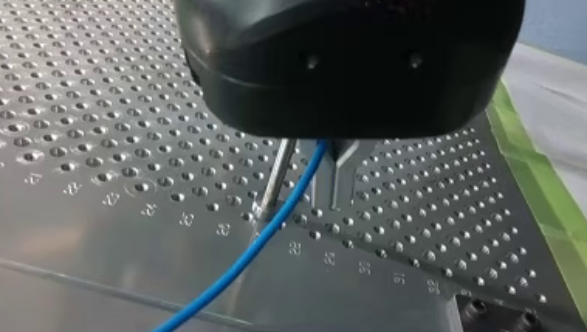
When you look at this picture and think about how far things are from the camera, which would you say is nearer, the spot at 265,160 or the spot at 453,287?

The spot at 453,287, by the look of it.

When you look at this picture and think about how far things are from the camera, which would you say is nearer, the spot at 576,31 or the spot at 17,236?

The spot at 17,236, by the look of it.

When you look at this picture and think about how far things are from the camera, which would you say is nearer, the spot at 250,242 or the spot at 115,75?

The spot at 250,242, by the look of it.

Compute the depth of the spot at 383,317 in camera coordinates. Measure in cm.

Estimated at 23.2 centimeters.

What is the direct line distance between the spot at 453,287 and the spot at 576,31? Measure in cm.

~78.7 centimeters

